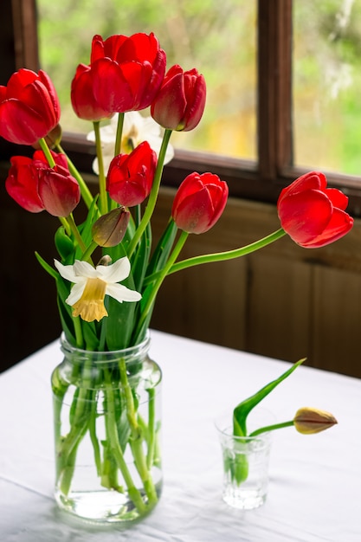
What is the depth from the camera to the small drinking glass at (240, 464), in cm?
137.9
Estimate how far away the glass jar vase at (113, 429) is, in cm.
133.6
